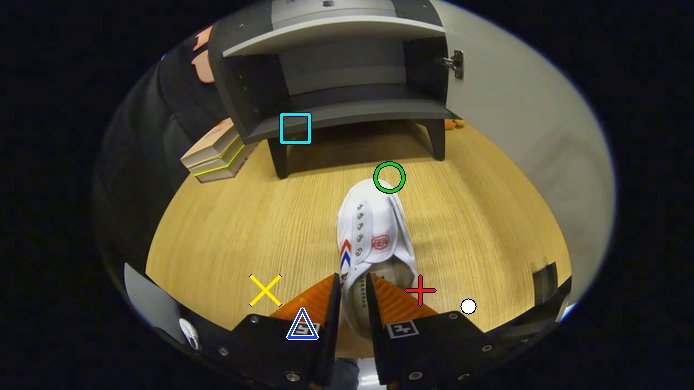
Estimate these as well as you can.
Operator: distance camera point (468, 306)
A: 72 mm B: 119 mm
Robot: B
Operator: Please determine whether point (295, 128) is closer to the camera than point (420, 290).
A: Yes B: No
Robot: B
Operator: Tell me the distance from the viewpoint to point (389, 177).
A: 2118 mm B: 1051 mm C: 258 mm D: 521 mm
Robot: C
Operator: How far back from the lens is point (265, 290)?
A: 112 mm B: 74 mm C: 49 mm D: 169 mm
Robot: D
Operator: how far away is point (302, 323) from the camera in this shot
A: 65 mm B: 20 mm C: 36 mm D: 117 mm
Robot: A
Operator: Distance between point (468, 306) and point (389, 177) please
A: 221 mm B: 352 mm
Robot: A
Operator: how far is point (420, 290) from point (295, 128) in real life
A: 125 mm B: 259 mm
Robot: B
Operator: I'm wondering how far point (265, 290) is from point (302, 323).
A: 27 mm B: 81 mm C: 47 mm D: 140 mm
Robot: D
